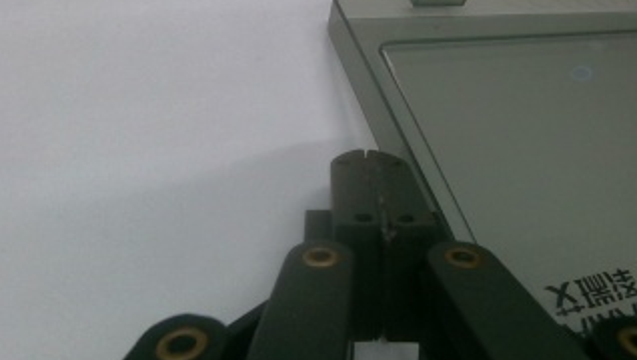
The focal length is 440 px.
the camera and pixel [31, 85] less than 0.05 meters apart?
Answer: No
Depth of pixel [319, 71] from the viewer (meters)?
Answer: 0.131 meters
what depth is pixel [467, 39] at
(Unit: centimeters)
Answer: 14.8 centimeters
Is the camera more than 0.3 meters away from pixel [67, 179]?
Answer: No
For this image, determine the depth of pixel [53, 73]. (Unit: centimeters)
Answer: 11.3 centimeters
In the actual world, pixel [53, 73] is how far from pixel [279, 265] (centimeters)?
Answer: 7.7 centimeters
